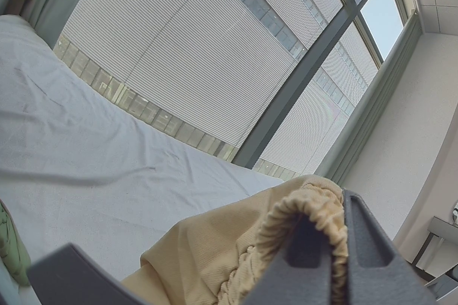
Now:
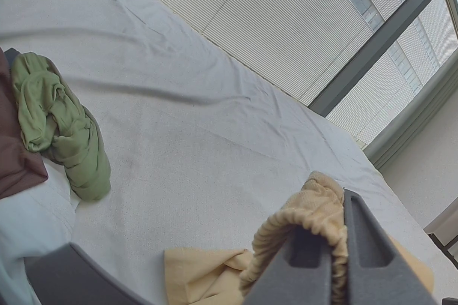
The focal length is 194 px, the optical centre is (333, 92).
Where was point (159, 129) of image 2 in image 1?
[61, 218]
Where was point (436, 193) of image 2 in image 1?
[385, 217]
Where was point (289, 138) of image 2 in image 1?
[202, 206]
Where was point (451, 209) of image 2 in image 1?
[406, 227]
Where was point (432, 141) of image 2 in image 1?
[369, 167]
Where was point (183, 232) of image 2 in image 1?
out of view
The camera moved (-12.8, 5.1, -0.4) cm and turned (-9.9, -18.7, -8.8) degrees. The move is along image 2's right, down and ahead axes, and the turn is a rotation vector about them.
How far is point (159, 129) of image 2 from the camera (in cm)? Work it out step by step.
In image 1: (61, 218)
Lens distortion: too large to triangulate
Depth ≈ 28.4 cm
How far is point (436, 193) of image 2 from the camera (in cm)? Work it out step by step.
In image 1: (385, 217)
Lens distortion: too large to triangulate
Depth ≈ 158.9 cm
